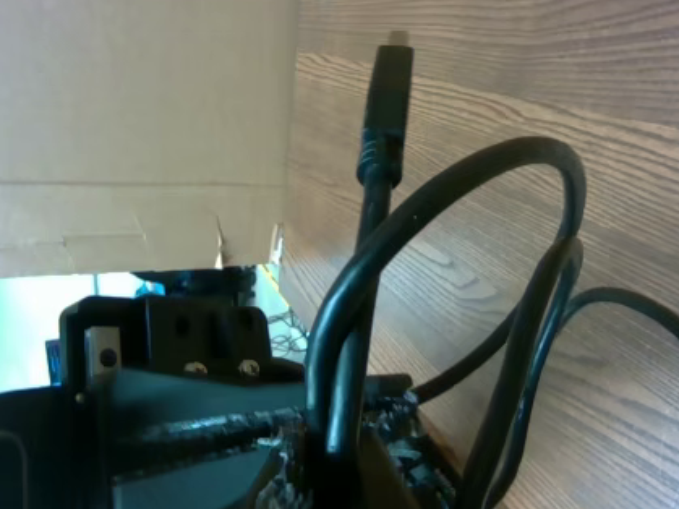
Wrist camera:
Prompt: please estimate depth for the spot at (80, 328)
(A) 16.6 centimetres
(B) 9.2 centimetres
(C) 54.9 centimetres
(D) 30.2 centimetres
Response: A

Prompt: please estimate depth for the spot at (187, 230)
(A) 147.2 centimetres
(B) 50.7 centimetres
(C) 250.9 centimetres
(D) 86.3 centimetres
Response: D

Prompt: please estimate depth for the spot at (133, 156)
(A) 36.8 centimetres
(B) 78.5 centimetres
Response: B

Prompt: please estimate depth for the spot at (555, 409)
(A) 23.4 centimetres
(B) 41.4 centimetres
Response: B

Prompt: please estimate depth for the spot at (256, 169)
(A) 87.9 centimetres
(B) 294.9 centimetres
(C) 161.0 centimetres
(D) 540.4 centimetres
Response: A

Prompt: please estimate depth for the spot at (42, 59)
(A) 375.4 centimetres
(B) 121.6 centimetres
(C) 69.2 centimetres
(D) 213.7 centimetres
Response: C

